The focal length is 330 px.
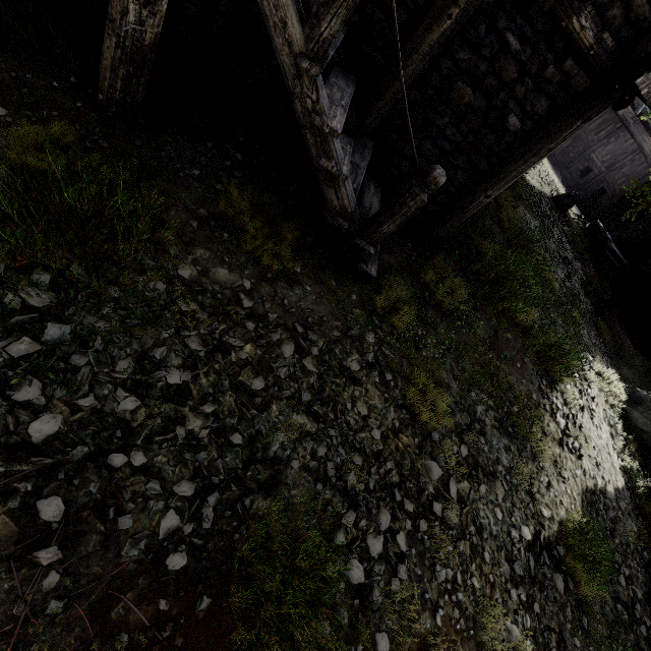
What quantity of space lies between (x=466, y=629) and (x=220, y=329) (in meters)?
4.24

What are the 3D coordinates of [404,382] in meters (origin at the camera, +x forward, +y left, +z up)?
(4.78, -1.16, -0.84)

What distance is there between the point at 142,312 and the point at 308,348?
183 centimetres

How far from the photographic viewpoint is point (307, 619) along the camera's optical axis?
2.66 meters

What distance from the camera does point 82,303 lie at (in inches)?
107

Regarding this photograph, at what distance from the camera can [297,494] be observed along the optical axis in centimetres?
301

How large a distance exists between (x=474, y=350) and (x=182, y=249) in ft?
16.6

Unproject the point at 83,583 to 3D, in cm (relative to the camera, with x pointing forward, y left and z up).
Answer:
(206, 153, -163)

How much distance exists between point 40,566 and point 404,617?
3.14 metres

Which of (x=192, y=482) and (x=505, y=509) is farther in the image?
(x=505, y=509)

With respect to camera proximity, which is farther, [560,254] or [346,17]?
[560,254]

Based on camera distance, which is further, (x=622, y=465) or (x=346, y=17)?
(x=622, y=465)

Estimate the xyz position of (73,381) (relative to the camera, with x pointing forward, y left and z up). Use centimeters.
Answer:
(245, 189, -42)

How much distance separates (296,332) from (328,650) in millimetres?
2922

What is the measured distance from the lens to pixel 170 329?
9.83 ft

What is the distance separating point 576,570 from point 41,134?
9.05 m

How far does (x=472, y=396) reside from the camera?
223 inches

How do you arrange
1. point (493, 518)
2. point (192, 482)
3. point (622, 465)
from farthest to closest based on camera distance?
point (622, 465) → point (493, 518) → point (192, 482)

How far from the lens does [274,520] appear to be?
2895 mm

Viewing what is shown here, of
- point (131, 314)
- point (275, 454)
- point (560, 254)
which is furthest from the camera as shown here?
point (560, 254)

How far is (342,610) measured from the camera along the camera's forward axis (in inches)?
113

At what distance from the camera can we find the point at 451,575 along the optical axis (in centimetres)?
375

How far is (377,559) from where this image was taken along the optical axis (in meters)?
3.32
